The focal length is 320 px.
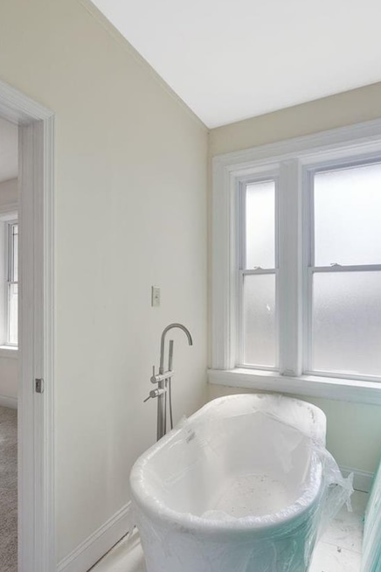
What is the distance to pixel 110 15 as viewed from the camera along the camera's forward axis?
5.37ft

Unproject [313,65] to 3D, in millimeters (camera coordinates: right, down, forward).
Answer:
(728, -1279, 1884)

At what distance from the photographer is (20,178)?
4.47 ft

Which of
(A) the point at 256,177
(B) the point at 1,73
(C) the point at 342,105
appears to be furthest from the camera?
(A) the point at 256,177

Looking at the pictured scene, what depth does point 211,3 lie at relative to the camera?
5.09 feet

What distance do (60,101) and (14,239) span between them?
3.01 m

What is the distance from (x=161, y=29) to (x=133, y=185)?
0.77 meters

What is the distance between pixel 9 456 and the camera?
2573 millimetres

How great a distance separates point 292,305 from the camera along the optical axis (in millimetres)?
2181

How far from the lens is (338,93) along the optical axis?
210 cm

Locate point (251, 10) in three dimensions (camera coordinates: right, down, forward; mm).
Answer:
(300, -1299, 1578)

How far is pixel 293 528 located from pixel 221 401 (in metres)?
1.09

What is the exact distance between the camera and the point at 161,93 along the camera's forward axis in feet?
6.80

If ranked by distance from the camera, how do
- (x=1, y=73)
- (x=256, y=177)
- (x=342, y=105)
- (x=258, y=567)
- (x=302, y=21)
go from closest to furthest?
1. (x=258, y=567)
2. (x=1, y=73)
3. (x=302, y=21)
4. (x=342, y=105)
5. (x=256, y=177)

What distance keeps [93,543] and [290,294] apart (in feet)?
5.85

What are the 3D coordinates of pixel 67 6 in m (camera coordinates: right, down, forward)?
(-0.51, -1.17, 1.48)

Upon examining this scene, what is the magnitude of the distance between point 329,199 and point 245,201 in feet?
2.10

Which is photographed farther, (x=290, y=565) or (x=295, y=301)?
(x=295, y=301)

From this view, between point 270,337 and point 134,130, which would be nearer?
point 134,130

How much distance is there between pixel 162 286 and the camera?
199cm

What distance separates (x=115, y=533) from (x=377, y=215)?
241 cm

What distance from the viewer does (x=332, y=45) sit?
1.74 m
